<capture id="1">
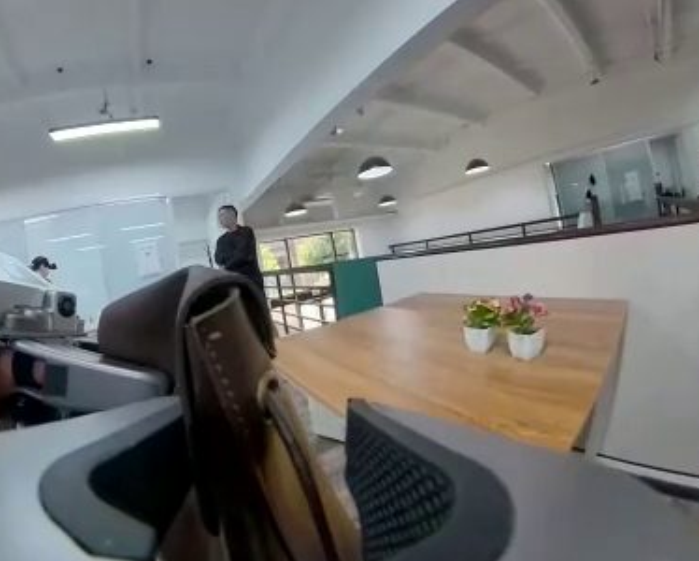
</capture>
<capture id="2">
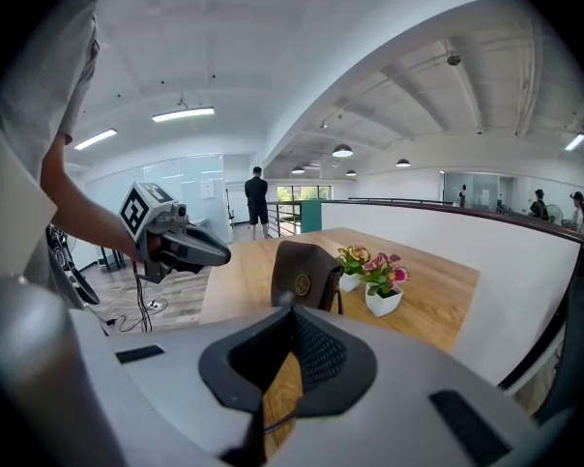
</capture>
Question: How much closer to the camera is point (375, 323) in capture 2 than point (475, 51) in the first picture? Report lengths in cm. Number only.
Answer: 318

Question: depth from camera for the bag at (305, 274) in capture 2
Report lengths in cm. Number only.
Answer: 26

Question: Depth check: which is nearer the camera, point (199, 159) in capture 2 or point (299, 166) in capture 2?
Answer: point (199, 159) in capture 2

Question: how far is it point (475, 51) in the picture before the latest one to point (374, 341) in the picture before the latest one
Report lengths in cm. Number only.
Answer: 472

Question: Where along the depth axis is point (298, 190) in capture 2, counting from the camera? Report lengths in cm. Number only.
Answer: 573

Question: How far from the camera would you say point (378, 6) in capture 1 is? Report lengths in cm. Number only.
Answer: 138

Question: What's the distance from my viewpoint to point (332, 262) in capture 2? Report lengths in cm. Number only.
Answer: 21

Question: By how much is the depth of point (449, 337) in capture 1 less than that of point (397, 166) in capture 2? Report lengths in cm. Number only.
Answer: 371

